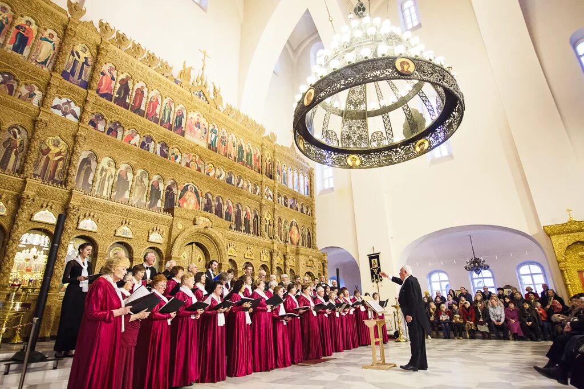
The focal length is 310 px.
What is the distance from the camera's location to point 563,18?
12086 mm

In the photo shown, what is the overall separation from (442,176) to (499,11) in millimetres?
6675

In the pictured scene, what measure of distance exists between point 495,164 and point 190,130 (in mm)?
11850

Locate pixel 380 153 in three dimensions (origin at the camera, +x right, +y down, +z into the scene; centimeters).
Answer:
(192, -90, 686)

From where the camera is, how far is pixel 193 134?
11055 millimetres

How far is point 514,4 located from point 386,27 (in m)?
10.0

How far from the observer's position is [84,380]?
3131mm

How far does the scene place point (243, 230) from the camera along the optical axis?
12.1 m

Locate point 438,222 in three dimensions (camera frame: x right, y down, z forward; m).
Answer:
(6.24, 1.19, 13.41)

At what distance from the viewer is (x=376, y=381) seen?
14.9ft

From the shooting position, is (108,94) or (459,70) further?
(459,70)

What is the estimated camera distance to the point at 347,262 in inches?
888

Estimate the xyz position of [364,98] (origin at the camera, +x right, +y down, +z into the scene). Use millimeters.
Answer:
(1696, -2266, 7387)

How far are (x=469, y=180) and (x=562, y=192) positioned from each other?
2985 mm

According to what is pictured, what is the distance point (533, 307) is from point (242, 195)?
1098 centimetres

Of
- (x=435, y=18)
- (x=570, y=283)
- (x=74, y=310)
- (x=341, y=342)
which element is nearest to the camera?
(x=74, y=310)

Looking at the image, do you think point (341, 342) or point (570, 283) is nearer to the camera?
point (341, 342)

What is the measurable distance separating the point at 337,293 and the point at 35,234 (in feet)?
25.5

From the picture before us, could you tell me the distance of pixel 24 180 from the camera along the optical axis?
682 centimetres

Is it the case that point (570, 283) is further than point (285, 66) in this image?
No

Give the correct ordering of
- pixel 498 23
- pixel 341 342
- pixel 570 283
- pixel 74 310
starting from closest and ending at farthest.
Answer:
pixel 74 310 → pixel 341 342 → pixel 570 283 → pixel 498 23

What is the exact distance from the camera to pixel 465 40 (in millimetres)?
14430

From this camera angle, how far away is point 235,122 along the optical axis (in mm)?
12891
